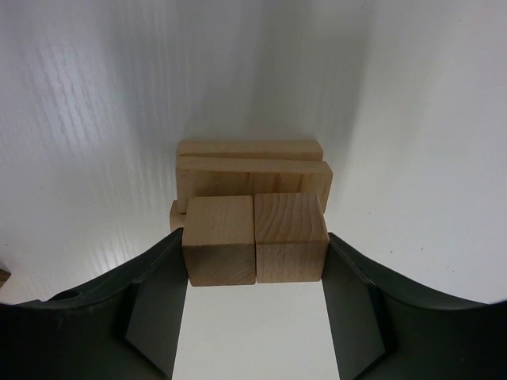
### How far from the camera would you say the tiny cube seen at (219, 243) is?
A) 5 inches
B) 3 inches
A

### need width of the tiny cube seen at (219, 243)
Answer in inches. A rough figure will do.
1 inch

